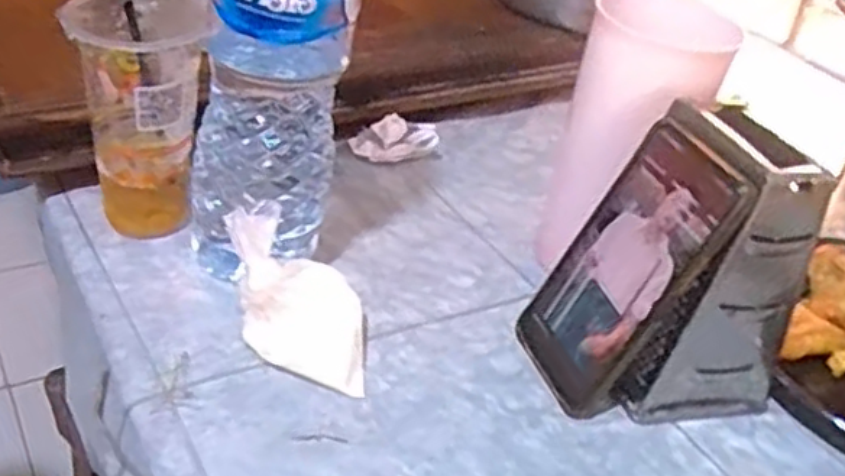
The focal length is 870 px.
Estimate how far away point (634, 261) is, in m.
0.495
